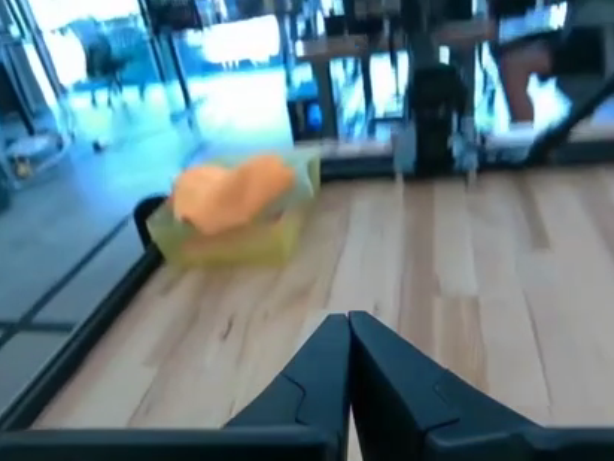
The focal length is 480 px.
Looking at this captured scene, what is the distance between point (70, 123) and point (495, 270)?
4.787 meters

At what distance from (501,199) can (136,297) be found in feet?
1.638

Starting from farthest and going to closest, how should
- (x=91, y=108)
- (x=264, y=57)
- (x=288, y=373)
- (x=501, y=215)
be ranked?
(x=91, y=108) → (x=264, y=57) → (x=501, y=215) → (x=288, y=373)

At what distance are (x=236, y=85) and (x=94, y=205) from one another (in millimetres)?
2330

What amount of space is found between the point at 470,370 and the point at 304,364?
375mm

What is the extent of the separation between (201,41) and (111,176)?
1.719 meters

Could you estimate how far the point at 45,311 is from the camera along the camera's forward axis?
2.147 metres

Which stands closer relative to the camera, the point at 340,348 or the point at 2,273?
the point at 340,348

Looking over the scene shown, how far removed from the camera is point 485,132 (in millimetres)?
726

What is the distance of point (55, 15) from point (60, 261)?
294.0 centimetres

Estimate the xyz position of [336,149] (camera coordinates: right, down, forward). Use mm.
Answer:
(53, -147, 895)

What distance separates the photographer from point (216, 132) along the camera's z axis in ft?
13.318

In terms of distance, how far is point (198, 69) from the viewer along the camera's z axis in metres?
4.760

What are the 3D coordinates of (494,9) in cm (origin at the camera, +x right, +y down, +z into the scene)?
(19.3, -22.7, 50.7)

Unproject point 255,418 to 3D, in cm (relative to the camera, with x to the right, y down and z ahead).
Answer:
(-0.7, 2.4, 6.1)

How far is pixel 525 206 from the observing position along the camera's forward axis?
2.096 ft

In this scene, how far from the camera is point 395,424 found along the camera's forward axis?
6.8cm

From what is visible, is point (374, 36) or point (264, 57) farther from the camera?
point (264, 57)

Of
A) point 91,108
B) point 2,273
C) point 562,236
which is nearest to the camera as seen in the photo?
point 562,236

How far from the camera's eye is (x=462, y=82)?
0.680m

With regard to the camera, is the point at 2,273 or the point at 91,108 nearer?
the point at 2,273

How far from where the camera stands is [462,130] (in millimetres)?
721

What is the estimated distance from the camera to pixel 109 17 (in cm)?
441.9
